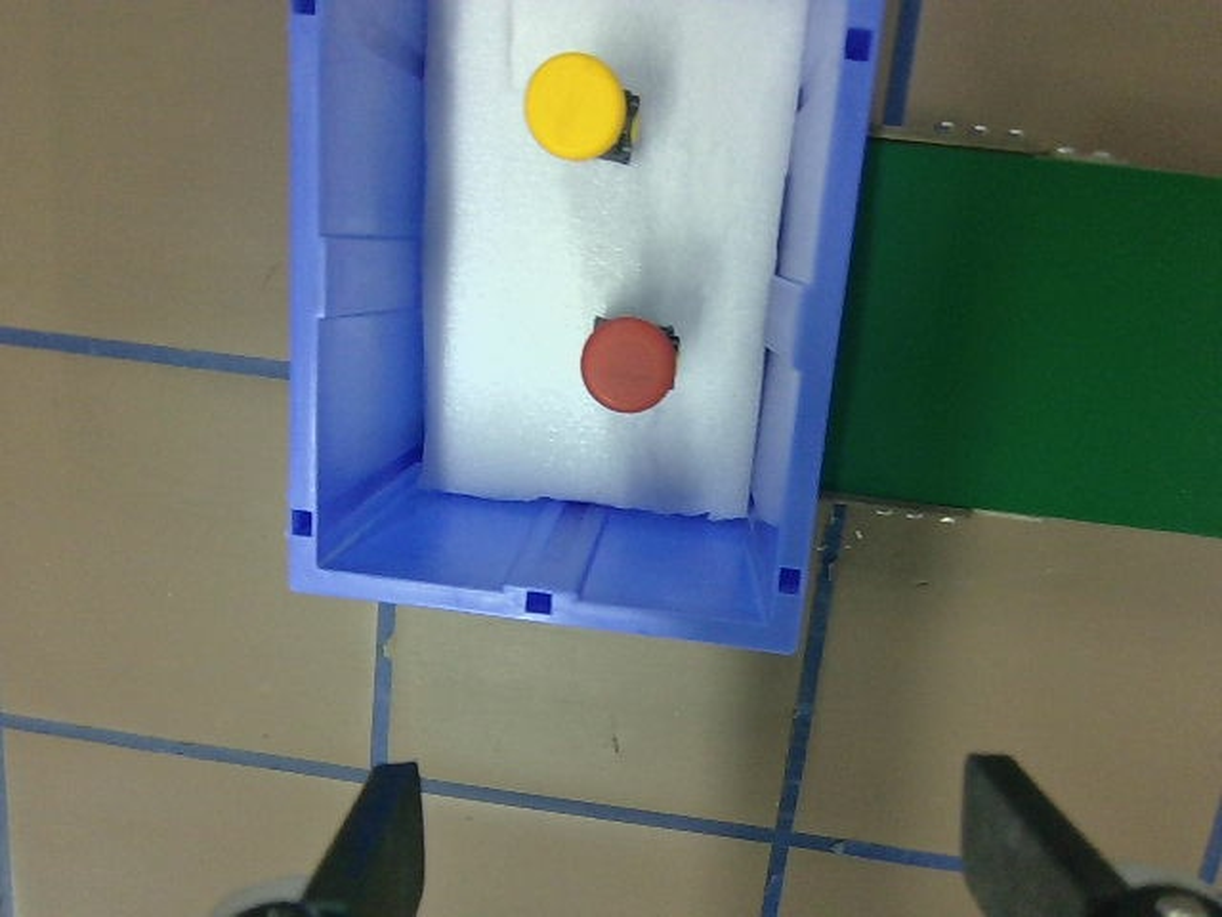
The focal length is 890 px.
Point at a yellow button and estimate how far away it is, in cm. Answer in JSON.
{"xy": [575, 94], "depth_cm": 32.2}
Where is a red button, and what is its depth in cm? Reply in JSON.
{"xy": [631, 358], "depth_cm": 34.4}
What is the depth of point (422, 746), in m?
0.52
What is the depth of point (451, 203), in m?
0.41
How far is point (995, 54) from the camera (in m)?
0.41
